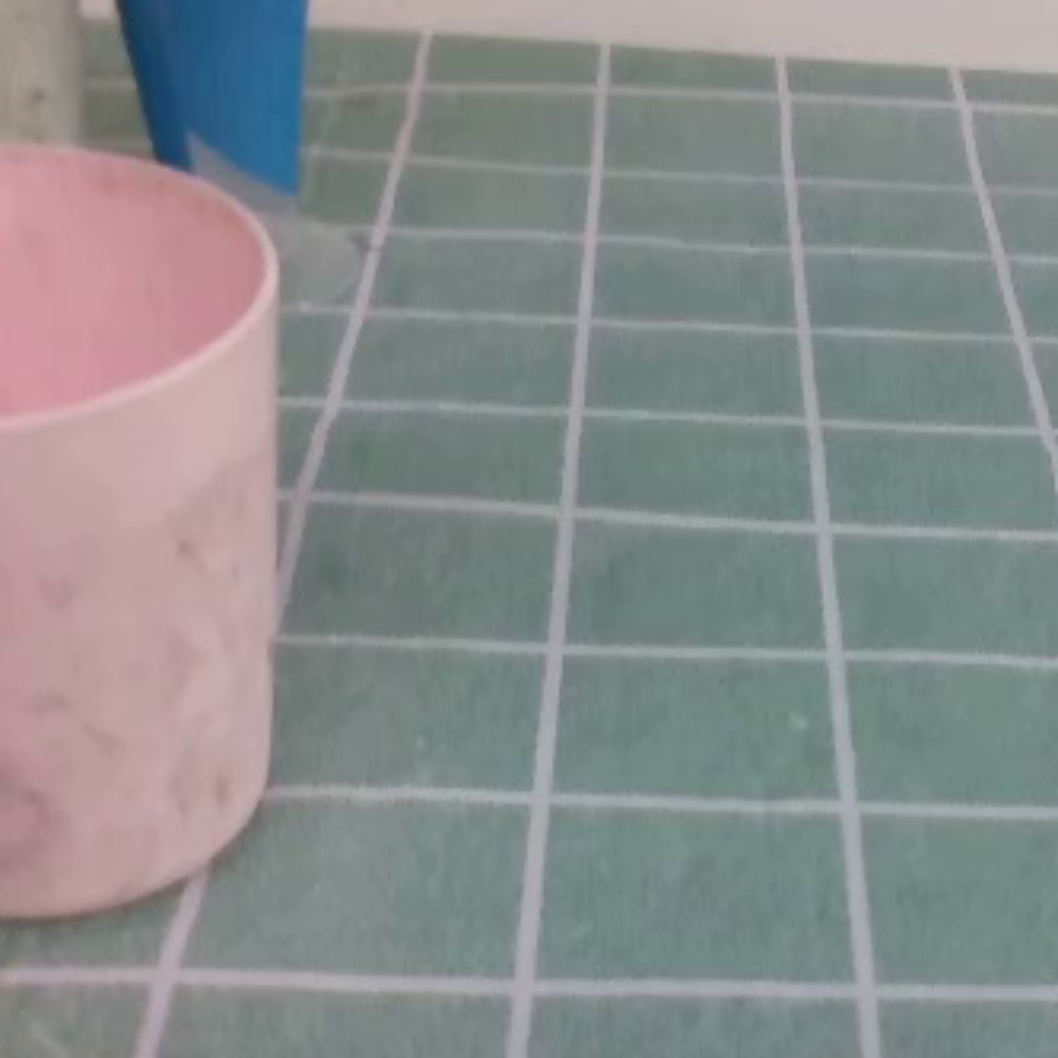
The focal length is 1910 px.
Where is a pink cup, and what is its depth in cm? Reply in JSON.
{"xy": [17, 519], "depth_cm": 22.1}
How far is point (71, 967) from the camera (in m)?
0.269
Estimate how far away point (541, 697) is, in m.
0.323
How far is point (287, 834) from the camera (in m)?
0.293
